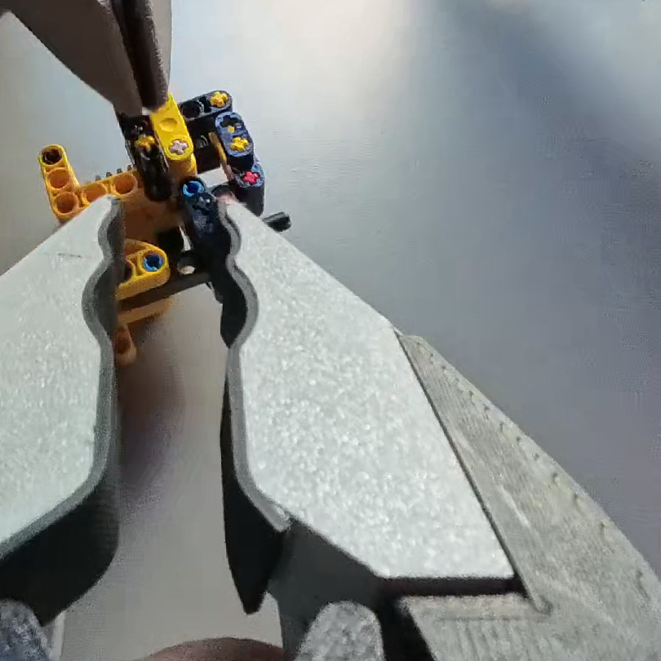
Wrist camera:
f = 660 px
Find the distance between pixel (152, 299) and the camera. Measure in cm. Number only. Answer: 16
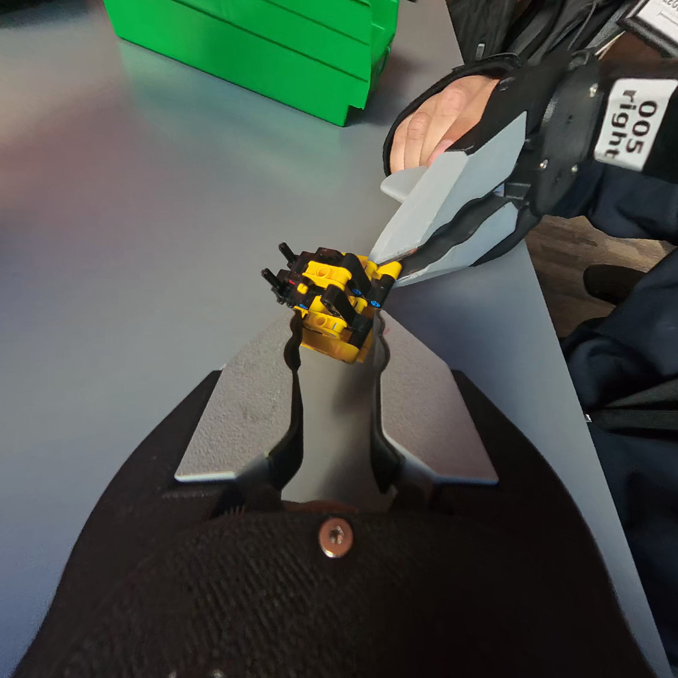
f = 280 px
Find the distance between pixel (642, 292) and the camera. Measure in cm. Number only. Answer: 29
